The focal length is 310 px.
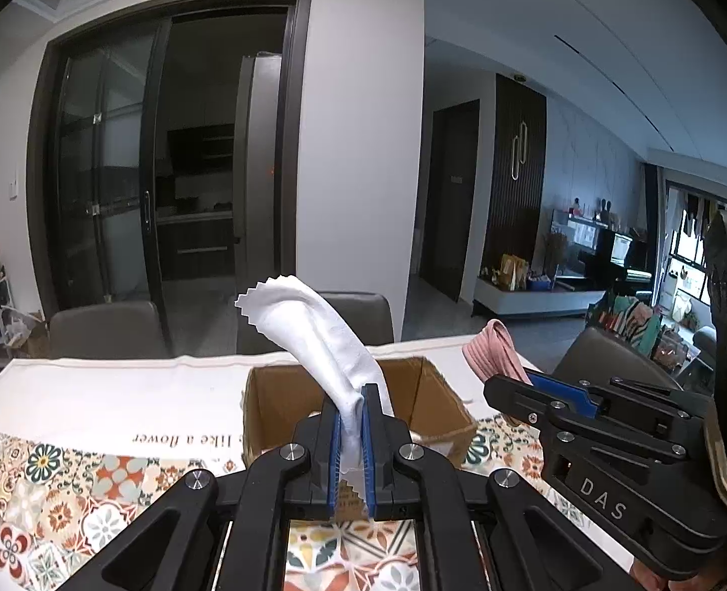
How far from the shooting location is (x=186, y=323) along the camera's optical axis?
7.043 ft

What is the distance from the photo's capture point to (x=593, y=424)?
0.09m

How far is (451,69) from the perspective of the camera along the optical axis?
228.0 centimetres

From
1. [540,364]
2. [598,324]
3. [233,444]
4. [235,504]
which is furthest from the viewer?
[540,364]

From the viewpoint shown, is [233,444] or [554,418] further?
[233,444]

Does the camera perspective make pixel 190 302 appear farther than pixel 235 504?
Yes

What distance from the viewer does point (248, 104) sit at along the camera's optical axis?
1.27 m

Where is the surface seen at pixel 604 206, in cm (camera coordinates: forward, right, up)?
(279.0, 293.7, 113.4)

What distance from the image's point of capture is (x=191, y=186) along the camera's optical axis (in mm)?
2947

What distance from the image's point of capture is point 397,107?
1264 millimetres

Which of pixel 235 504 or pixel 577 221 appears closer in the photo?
pixel 235 504

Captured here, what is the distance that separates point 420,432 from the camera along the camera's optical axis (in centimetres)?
40.8

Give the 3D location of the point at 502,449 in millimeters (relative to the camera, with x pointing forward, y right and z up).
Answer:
(418, 228, -245)

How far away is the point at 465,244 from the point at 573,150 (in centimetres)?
170.4

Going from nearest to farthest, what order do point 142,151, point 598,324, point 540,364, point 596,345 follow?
1. point 596,345
2. point 142,151
3. point 598,324
4. point 540,364

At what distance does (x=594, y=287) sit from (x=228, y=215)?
4.07 m

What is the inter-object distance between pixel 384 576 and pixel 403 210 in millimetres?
1436

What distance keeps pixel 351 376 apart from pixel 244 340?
0.61 metres

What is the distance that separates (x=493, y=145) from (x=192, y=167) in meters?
3.05

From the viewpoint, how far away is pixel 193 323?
84.93 inches

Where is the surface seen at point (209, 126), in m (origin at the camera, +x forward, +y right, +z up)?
(2.657, -1.619, 1.850)

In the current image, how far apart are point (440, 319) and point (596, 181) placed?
102.39 inches

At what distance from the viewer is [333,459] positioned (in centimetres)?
7.7
